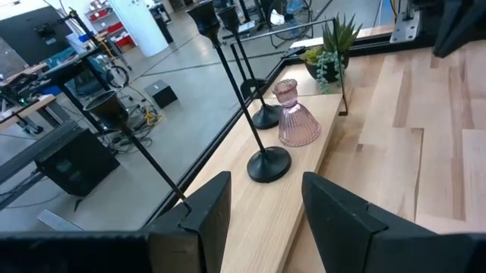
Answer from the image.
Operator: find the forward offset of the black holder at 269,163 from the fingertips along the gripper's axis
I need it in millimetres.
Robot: 226 millimetres
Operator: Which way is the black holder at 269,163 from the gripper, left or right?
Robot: right
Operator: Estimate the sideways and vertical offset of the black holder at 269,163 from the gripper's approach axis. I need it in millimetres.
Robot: 24 millimetres to the right, 99 millimetres down
